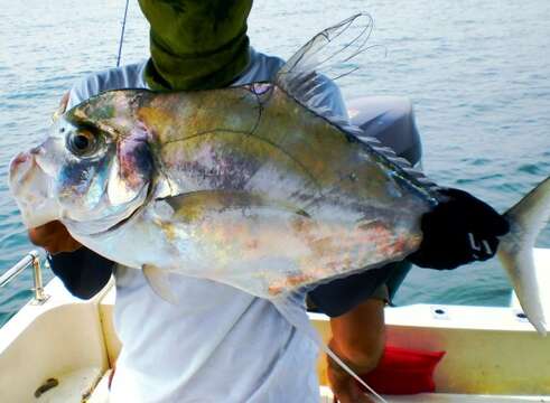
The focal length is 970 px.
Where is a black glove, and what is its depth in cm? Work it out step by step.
Position in the image: (458, 232)
Opposite edges: (408, 259), (497, 213)
Size in pixels = √((497 − 408)² + (259 − 213)²) = 100 px
Actual size ≈ 13.5 cm
Distance = focal length × actual size / size in pixels = 970 × 13.5 / 100 = 130.9 cm
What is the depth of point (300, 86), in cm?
122.1
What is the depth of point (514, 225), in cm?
129.5
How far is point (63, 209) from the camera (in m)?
1.199
